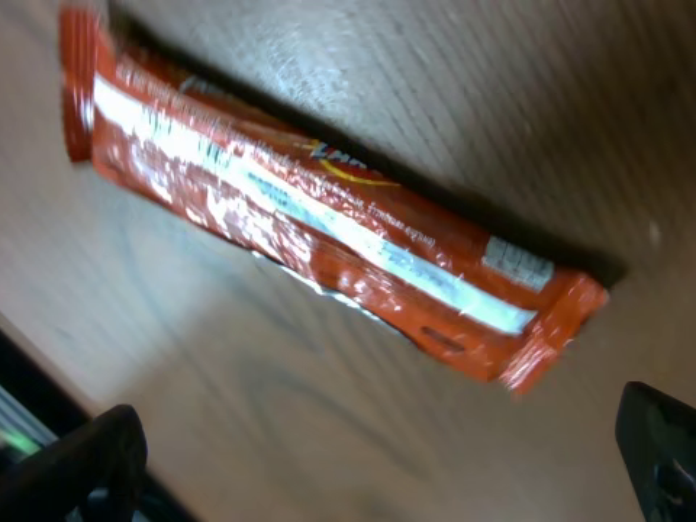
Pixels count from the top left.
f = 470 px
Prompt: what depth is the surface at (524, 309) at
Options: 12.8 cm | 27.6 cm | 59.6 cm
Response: 12.8 cm

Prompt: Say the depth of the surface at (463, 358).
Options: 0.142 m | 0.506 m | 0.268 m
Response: 0.142 m

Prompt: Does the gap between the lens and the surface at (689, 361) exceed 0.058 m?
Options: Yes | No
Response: Yes

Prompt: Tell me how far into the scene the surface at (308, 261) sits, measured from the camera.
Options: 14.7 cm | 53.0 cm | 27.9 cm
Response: 14.7 cm

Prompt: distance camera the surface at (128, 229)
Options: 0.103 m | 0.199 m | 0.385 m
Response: 0.199 m

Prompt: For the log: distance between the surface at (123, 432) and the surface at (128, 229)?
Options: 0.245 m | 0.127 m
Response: 0.127 m

